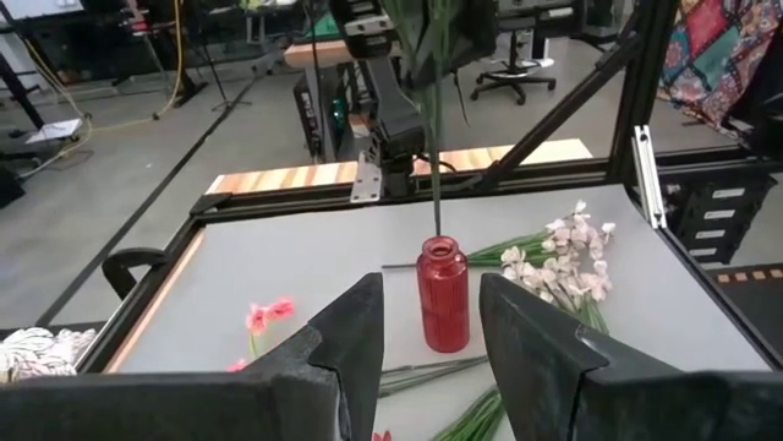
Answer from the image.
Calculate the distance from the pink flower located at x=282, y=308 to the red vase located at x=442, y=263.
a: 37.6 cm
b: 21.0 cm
b

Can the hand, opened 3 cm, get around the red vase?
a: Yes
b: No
b

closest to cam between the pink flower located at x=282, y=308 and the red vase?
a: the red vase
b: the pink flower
a

